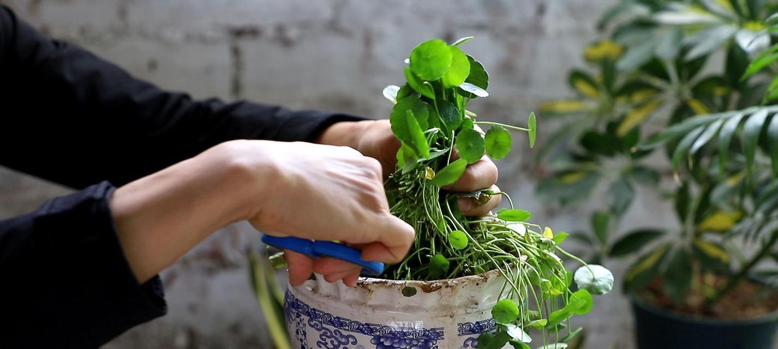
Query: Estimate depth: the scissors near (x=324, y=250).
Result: Looks like 0.647 meters.
